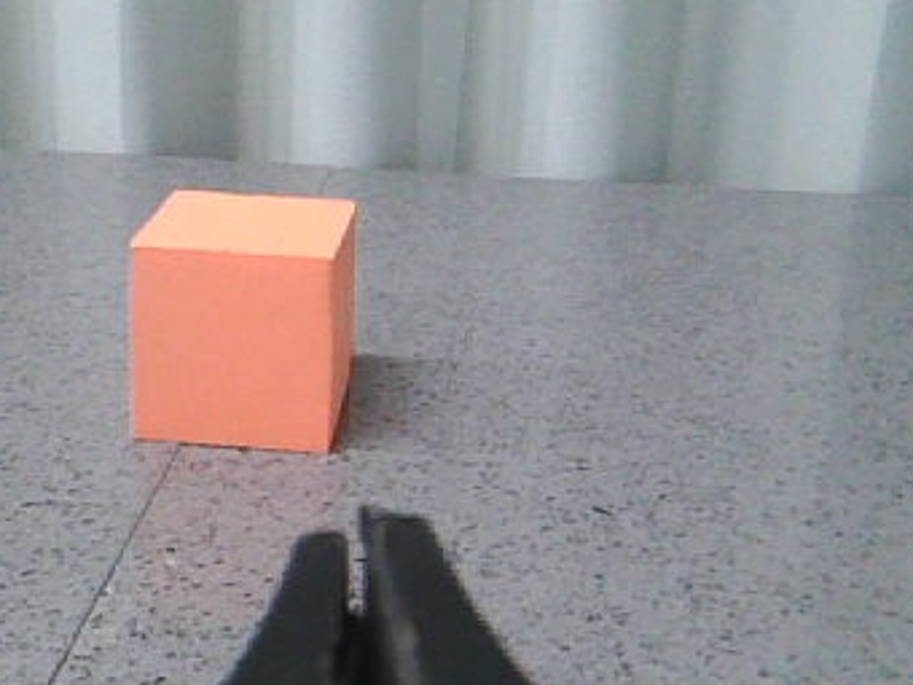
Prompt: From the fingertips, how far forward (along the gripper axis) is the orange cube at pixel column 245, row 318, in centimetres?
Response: ~25.6cm.

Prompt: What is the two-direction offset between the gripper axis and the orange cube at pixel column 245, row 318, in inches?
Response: Left 1.3in, then down 3.2in.

